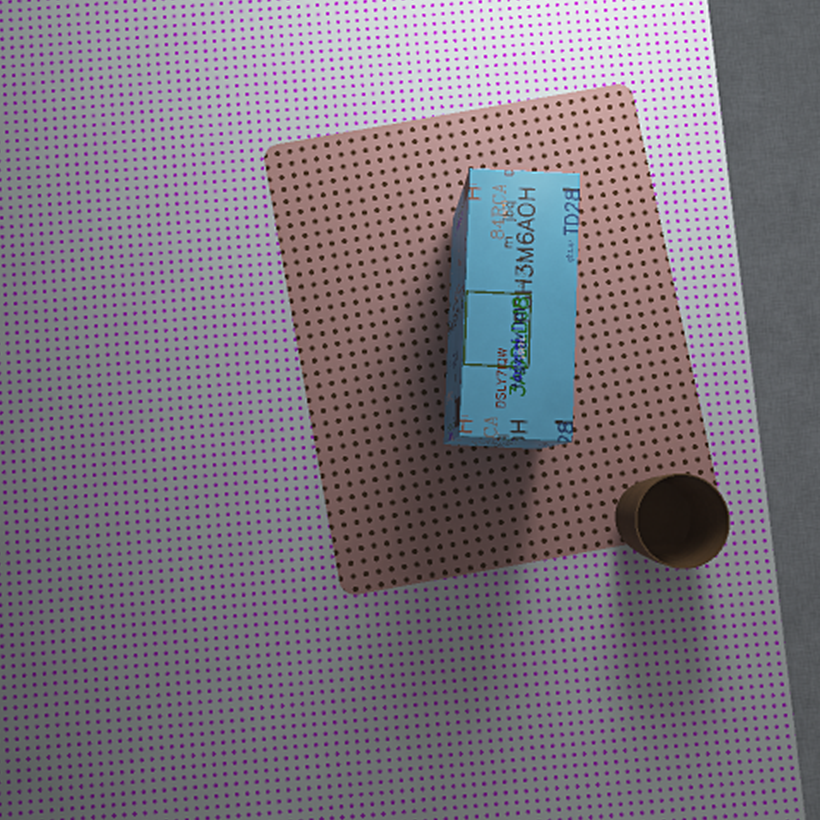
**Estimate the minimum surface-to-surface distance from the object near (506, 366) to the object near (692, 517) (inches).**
3.5

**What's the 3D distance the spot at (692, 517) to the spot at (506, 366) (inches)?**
10.9

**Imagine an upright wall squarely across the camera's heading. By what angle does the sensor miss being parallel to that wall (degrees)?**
84

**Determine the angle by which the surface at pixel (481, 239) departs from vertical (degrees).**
90

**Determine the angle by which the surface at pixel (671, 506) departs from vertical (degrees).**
90

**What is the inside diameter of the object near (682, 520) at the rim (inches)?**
3.2

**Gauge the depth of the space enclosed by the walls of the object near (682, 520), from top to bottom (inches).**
3.2

